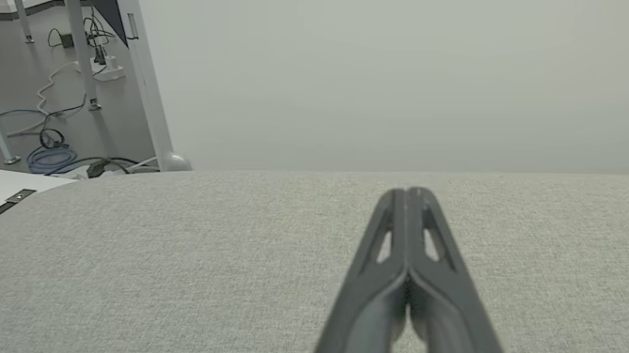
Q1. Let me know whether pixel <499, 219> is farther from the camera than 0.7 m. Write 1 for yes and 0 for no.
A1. 0

